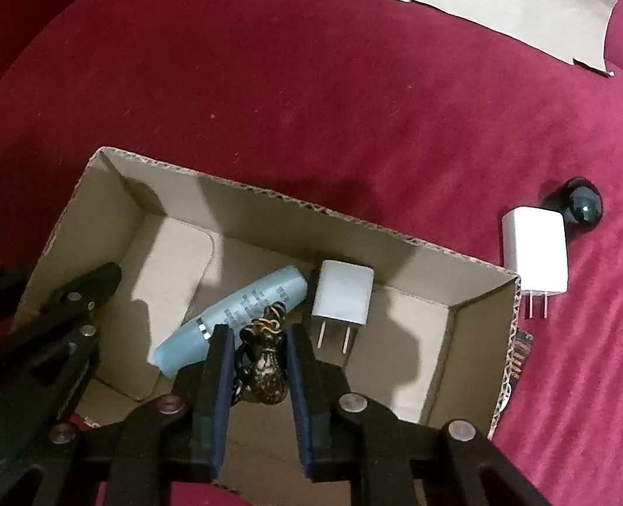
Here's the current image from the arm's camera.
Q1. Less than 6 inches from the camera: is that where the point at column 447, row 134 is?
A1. nope

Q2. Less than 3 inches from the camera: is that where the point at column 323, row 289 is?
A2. nope

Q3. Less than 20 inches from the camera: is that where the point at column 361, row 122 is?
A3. yep

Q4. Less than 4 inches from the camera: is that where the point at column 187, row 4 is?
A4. nope

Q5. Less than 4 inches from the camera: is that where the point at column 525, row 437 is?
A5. nope

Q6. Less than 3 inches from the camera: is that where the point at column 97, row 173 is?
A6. nope

